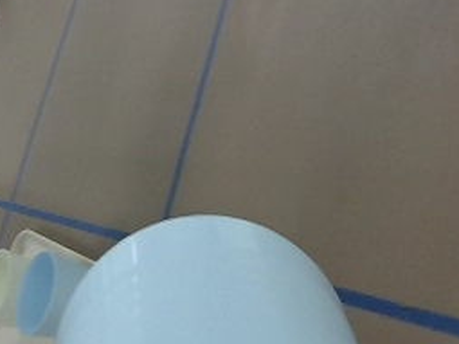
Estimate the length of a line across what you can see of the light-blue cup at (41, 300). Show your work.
Physical size ≈ 8.2 cm
Edge pixels: (25, 331), (64, 256)
Apparent size = √((64 − 25)² + (331 − 256)²) = 85 px
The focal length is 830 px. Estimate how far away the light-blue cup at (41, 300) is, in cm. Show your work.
Depth = focal length × physical size ÷ apparent size = 830 × 8.2 ÷ 85 = 80.1 cm
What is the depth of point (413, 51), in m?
0.58
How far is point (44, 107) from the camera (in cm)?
114.4
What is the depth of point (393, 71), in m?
0.59
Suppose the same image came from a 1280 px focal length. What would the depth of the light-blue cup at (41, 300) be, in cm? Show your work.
Depth = focal length × physical size ÷ apparent size = 1280 × 8.2 ÷ 85 = 123.5 cm
